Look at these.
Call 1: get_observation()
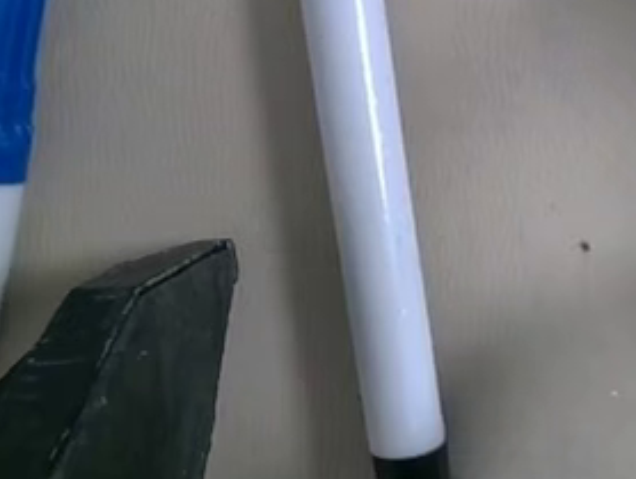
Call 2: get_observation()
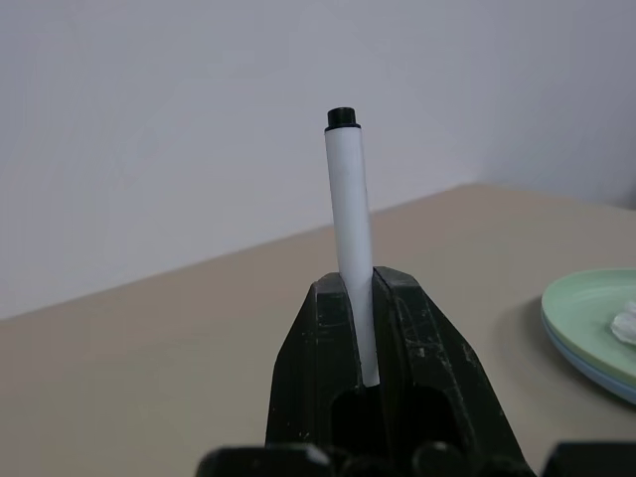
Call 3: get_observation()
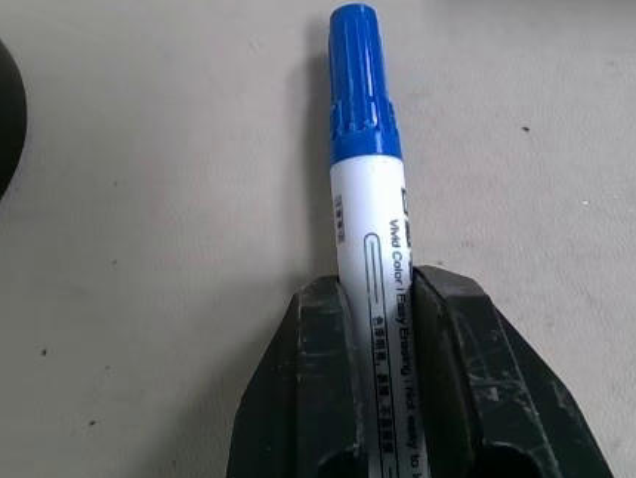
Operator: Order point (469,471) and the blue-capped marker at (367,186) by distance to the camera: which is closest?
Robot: point (469,471)
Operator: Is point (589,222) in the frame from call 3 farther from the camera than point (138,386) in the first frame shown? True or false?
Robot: true
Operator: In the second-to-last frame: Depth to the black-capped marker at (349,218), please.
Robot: 9.2 cm
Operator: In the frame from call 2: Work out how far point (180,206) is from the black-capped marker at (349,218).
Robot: 53.3 cm
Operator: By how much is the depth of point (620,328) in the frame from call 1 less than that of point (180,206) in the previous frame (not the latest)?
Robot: 47.2 cm
